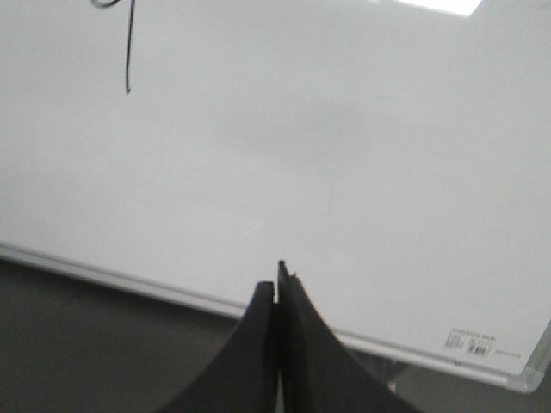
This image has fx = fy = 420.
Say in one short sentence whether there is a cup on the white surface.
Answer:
No, there is no cup on the white surface.
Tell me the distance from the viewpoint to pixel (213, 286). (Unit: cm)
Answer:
~47.1 centimetres
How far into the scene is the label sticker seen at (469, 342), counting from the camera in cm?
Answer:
~45.0 centimetres
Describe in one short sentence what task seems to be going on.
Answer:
The robot seems to be drawing on or wiping a white board-like surface.
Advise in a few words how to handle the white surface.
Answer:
Touch it gently to avoid scratches.
